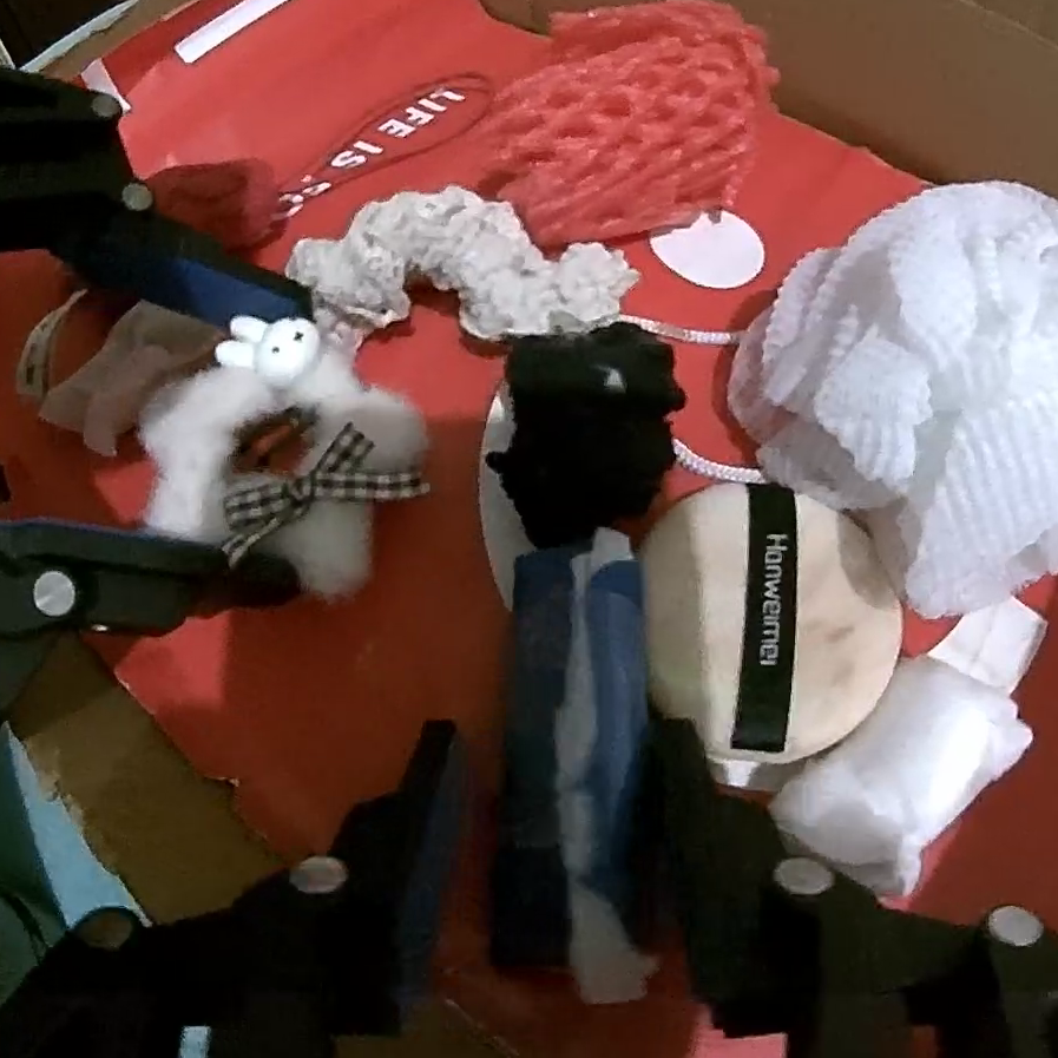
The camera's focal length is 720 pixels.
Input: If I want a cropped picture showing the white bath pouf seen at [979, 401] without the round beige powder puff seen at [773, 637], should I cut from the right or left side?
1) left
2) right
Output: 1)
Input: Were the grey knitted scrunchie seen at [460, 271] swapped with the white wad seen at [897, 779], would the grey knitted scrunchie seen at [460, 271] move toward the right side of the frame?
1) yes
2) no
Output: 1)
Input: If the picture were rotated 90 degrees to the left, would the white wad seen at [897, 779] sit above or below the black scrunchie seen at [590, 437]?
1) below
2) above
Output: 2)
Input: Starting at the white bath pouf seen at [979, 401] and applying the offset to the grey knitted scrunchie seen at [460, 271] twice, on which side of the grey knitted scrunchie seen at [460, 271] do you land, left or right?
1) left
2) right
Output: 1)
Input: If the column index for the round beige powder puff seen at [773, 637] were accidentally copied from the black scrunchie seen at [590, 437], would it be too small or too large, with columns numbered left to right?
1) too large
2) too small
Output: 2)
